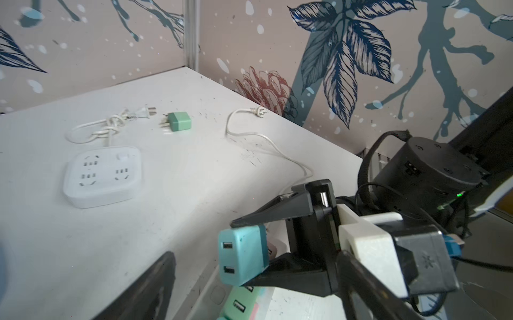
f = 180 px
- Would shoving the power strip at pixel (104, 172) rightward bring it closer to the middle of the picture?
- Yes
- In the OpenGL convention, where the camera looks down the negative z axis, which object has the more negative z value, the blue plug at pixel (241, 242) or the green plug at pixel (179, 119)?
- The green plug
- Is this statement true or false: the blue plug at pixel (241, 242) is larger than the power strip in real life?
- False
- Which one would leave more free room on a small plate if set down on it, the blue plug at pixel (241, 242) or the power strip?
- The blue plug
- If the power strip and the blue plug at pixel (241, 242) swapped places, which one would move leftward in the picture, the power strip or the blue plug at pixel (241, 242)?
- The blue plug
